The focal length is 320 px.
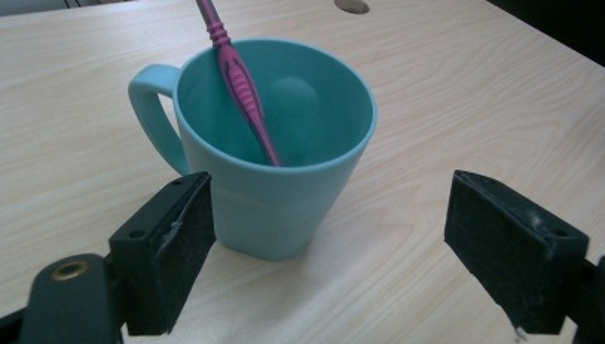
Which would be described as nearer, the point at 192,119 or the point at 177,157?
the point at 192,119

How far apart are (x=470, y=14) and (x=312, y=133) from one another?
1.397 feet

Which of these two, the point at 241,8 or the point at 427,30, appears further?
the point at 427,30

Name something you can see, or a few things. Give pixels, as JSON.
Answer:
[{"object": "mug", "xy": [280, 146]}]

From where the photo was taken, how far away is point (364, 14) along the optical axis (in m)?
0.42

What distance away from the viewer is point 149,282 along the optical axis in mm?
64

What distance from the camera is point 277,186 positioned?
12.1 cm

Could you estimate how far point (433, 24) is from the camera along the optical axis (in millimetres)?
436

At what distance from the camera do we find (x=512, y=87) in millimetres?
370

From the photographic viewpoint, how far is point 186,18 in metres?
0.34

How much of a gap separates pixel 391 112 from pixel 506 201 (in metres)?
0.24

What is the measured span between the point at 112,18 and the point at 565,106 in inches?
19.70

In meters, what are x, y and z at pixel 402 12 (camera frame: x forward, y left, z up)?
(0.442, -0.137, 0.219)

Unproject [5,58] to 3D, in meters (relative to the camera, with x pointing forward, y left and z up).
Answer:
(0.264, 0.248, 0.094)

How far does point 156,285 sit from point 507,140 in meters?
0.34

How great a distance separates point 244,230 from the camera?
16.3cm

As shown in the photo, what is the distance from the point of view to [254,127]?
170 millimetres

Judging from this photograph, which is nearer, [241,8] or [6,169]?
[6,169]
